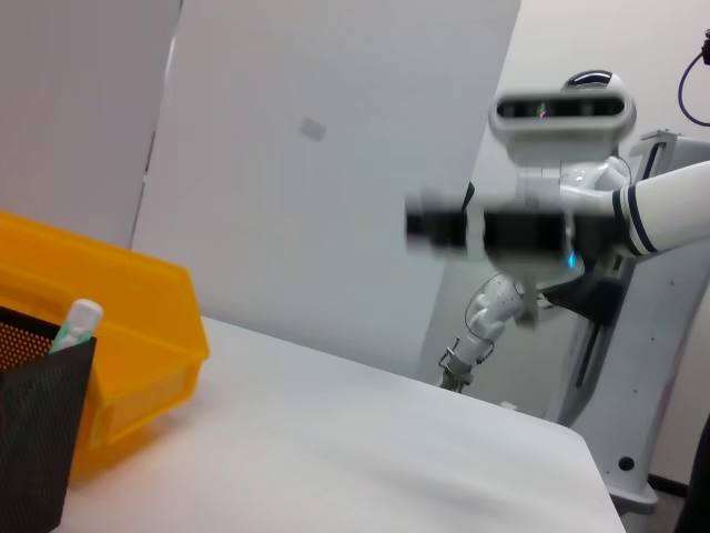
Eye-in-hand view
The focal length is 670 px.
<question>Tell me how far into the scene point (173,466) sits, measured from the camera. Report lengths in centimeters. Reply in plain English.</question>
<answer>The photo places point (173,466) at a depth of 46.8 centimetres.</answer>
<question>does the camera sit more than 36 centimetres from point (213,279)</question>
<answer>Yes</answer>
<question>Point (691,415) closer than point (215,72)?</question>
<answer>No</answer>
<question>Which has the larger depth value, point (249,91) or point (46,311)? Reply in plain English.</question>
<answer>Of point (249,91) and point (46,311), the one with the larger depth is point (249,91).</answer>
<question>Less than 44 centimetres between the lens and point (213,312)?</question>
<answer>No</answer>
